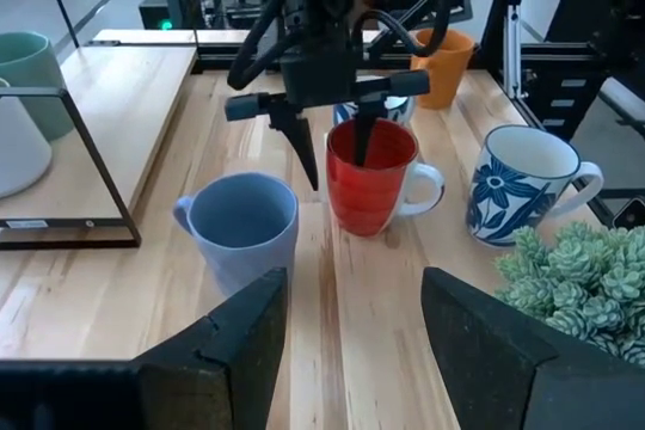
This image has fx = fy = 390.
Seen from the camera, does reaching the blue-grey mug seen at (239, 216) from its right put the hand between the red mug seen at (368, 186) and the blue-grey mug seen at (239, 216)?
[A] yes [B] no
[A]
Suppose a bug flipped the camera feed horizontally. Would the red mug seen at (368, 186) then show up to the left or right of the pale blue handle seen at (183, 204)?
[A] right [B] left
[B]
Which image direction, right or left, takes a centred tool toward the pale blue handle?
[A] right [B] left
[B]
